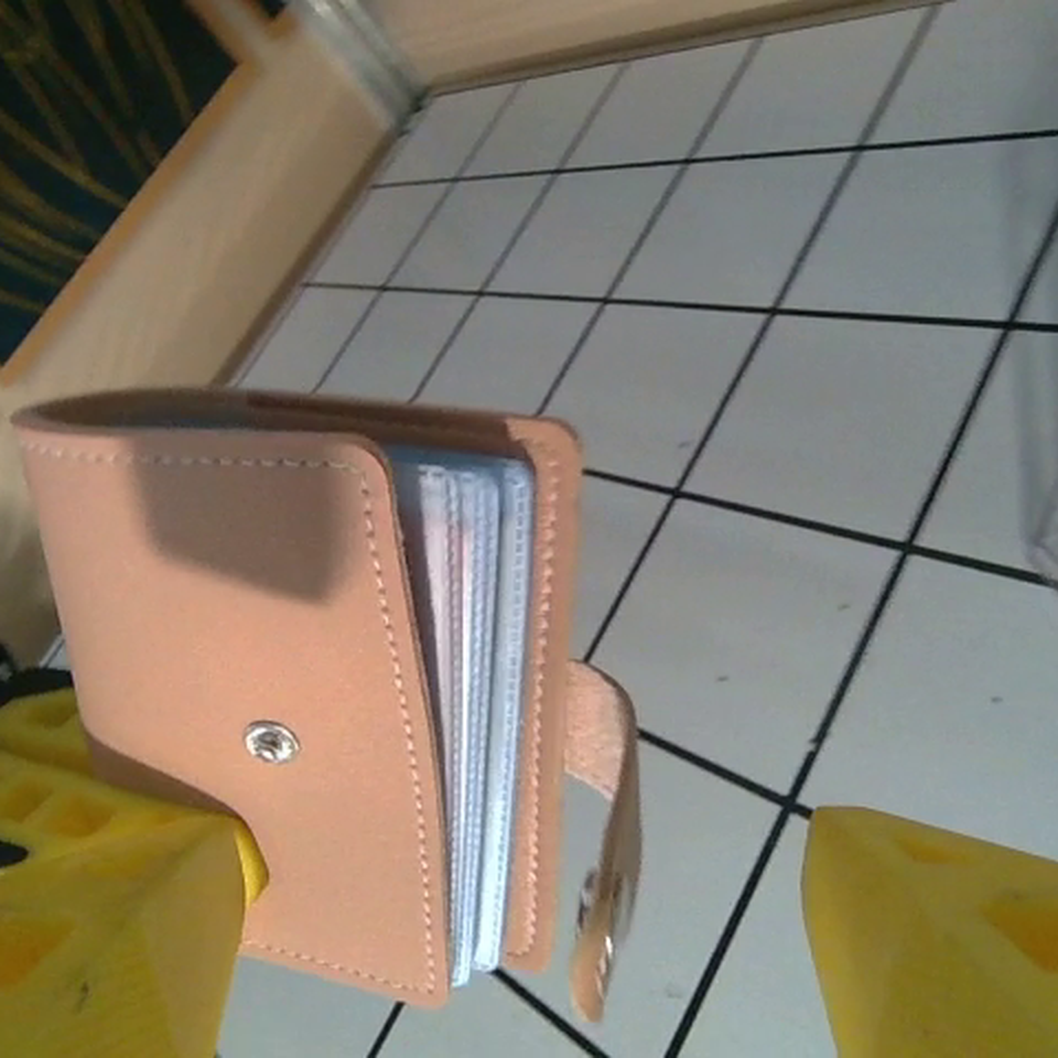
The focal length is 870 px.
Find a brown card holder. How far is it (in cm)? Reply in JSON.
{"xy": [236, 640], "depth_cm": 12.7}
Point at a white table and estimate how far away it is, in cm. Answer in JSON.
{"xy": [851, 375], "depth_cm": 35.7}
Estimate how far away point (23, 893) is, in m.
0.073
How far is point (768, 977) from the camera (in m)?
0.265
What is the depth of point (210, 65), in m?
0.677
